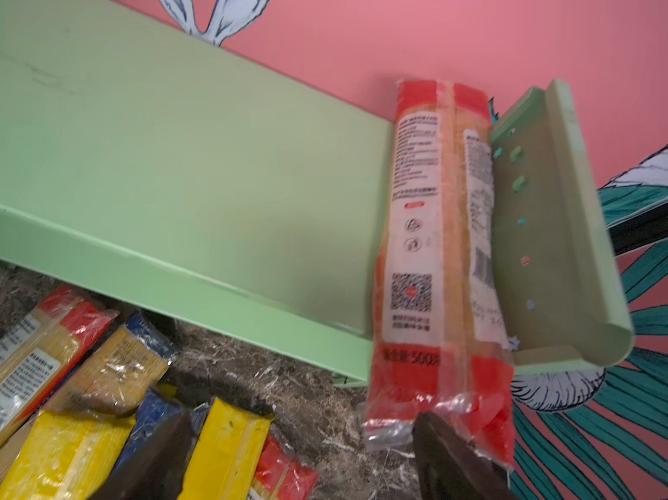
Q1. After a quarter turn counterclockwise, is the yellow packet @ (234, 431) above or below the yellow-half packet @ (73, 447)?
A1. above

Q2. Spin the picture half a turn in its own plane. Which side of the yellow packet @ (234, 431) is the red-ended packet @ (442, 355) on then, right or left?
A2. left

Q3. One person says the yellow-half packet @ (73, 447) is left of the red-ended packet @ (442, 355) in the camera view; another says right. Which word did the correct person use: left or right?
A3. left

Q4. Which side of the photo, bottom or top, should a crop start from so that the red-ended packet @ (442, 355) disappears before the yellow-half packet @ (73, 447)?
A4. top

Q5. Picture a shutter sliding up over the image from the bottom. Which gets covered first: the red-ended packet @ (442, 355) or the yellow-half packet @ (73, 447)?
A5. the yellow-half packet

